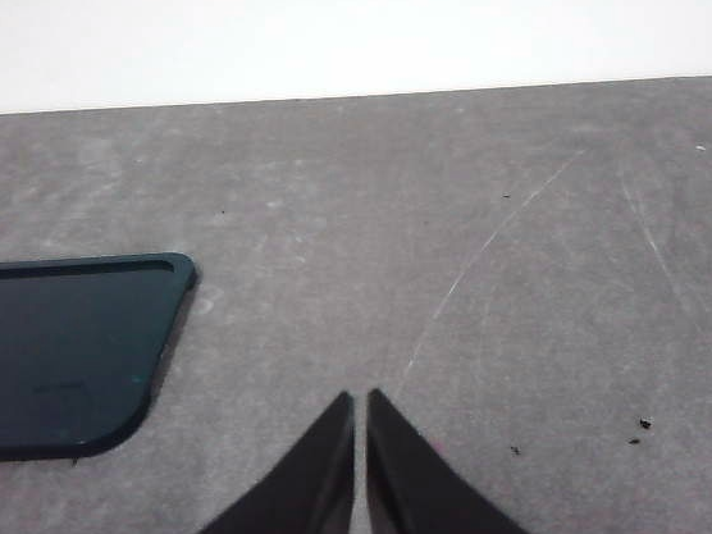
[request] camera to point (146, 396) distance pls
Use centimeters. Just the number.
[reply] 28.4
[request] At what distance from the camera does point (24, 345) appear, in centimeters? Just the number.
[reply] 32.3
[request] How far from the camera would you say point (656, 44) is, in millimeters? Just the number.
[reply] 670
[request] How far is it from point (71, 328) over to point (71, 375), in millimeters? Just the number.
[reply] 43
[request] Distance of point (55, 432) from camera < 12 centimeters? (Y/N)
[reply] N.
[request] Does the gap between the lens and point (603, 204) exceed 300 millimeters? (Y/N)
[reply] Y.
